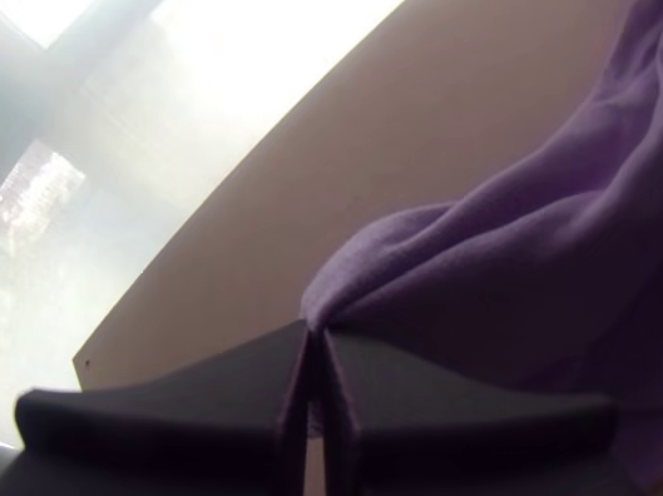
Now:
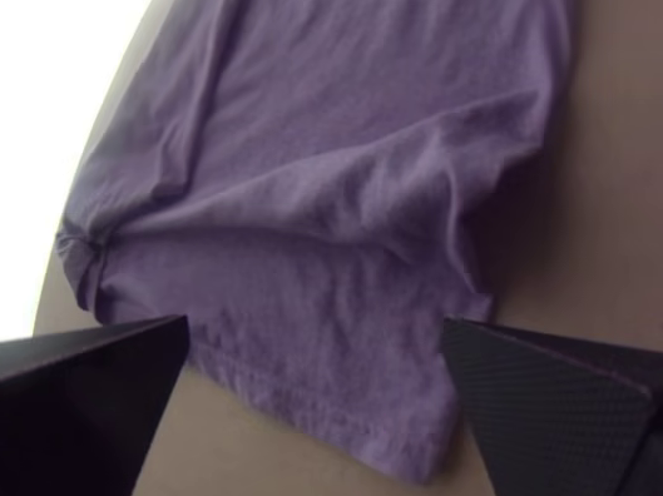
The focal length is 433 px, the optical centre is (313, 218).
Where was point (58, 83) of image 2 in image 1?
[265, 34]
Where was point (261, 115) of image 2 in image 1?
[514, 158]
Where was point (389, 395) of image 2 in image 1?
hidden
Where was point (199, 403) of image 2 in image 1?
hidden
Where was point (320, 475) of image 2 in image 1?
hidden
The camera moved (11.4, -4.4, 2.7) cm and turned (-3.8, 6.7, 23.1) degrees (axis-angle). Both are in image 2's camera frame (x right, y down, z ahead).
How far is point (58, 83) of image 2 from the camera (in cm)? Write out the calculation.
Same point in image 1: (265, 34)
Lens distortion: too large to triangulate
Depth by eye ≈ 48.2 cm
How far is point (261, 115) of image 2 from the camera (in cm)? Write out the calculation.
Same point in image 1: (514, 158)
Lens distortion: too large to triangulate
Depth by eye ≈ 27.3 cm
